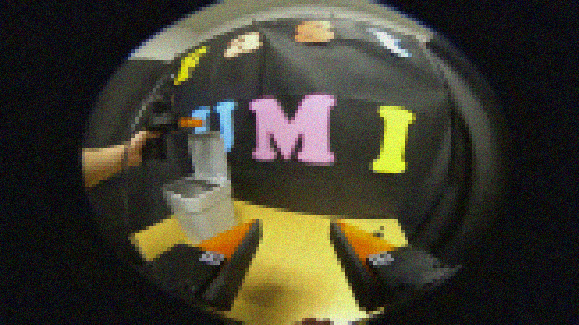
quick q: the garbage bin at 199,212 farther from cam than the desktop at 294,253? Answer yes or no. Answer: no
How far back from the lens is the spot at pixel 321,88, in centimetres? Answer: 48.2 cm
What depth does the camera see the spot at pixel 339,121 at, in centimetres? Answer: 50.6 cm
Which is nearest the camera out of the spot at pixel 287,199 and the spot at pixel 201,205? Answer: the spot at pixel 201,205
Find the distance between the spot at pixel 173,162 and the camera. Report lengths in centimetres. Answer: 73.4 cm
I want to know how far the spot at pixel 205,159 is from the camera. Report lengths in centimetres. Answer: 47.5 cm
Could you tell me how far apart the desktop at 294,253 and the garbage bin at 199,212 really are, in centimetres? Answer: 38.5 cm
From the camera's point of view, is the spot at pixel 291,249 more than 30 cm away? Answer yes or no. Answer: yes
